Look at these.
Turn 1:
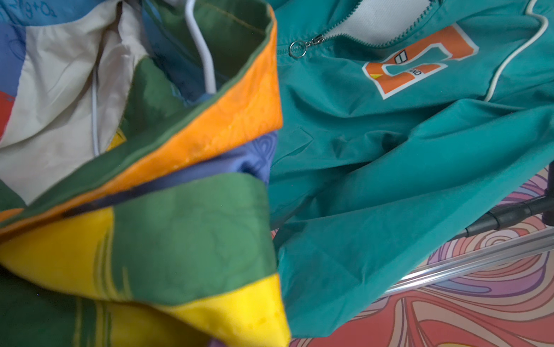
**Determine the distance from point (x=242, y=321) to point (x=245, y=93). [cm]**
6.3 cm

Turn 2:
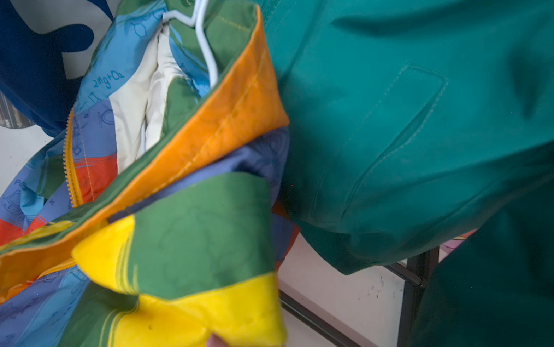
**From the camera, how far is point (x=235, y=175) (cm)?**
7.2 cm

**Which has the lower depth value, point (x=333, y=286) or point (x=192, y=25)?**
Point (x=192, y=25)

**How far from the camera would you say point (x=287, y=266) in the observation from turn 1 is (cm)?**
19.6 cm

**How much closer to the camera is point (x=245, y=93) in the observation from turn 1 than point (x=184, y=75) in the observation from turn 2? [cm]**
7.5 cm

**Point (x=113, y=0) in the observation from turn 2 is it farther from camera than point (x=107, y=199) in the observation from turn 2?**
Yes

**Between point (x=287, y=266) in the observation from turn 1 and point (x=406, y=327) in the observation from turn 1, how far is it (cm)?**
62.4 cm

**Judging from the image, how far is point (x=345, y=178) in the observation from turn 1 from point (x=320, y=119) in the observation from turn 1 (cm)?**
7.0 cm

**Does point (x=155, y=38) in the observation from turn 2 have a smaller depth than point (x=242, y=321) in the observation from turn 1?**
No

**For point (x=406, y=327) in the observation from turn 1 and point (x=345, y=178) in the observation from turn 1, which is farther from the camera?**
Point (x=406, y=327) in the observation from turn 1

